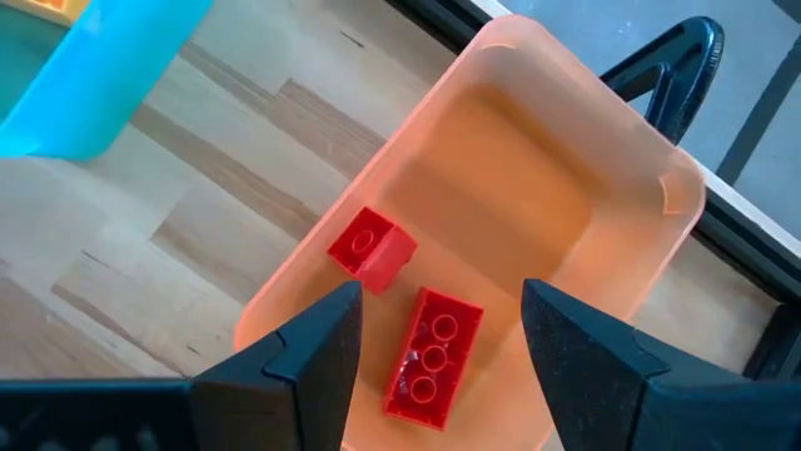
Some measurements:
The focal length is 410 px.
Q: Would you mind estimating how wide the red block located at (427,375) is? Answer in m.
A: 0.032
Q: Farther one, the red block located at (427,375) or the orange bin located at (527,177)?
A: orange bin
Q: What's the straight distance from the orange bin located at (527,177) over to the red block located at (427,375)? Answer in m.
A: 0.126
